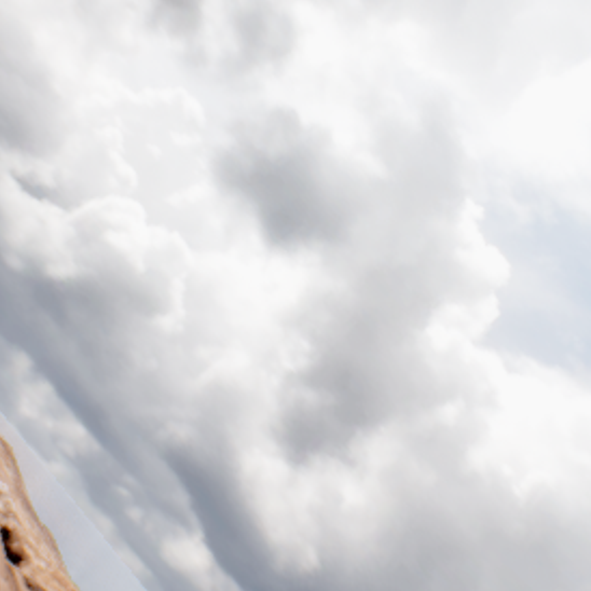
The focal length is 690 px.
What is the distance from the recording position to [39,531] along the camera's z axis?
63088 mm

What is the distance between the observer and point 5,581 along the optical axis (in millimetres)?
36659

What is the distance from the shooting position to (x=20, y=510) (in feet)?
198

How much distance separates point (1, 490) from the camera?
4931 cm
